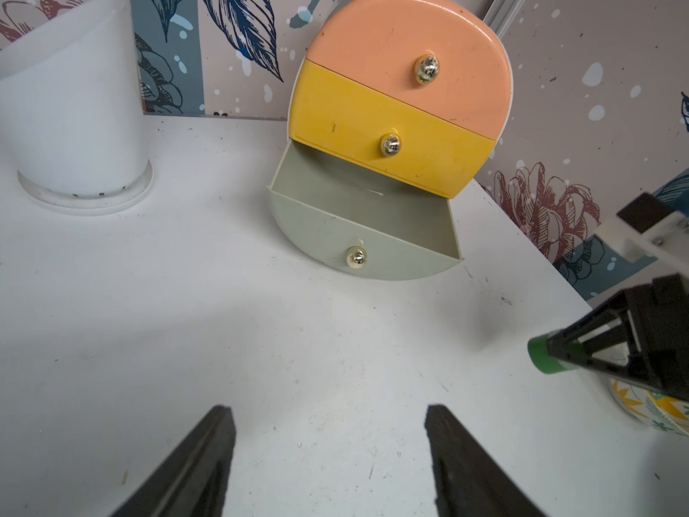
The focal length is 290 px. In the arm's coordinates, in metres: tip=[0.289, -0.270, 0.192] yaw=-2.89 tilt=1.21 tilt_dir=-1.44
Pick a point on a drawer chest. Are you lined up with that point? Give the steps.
Drawer chest: pixel (398, 112)
Where the gripper would land if lowered vertically: (255, 478)
Gap right in the picture: about 0.079 m
Gap up in the picture: about 0.286 m
Picture right, in the arm's axes = (cos(yaw), sin(yaw)) = (cos(-2.89), sin(-2.89)) = (-0.969, -0.249)
Picture up, in the arm's axes = (-sin(yaw), cos(yaw)) = (0.249, -0.969)
Move = gap right * picture right + gap up * picture up = 0.079 * (-0.969, -0.249) + 0.286 * (0.249, -0.969) = (-0.005, -0.297) m
New position = tip + move = (0.289, -0.270) + (-0.005, -0.297) = (0.284, -0.567) m
Length of the move = sqrt((-0.005)^2 + (-0.297)^2) = 0.297 m
Lined up (within 0.02 m)? 0.297 >= 0.02, so no
